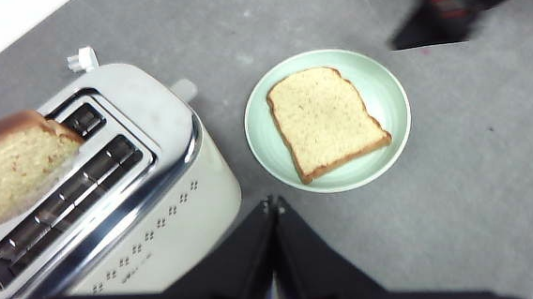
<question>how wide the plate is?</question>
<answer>19.4 cm</answer>
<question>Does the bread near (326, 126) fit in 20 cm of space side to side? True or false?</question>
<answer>true</answer>
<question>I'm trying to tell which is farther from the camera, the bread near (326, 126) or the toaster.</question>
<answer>the bread</answer>
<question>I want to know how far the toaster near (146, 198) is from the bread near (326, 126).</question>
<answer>24.4 cm</answer>
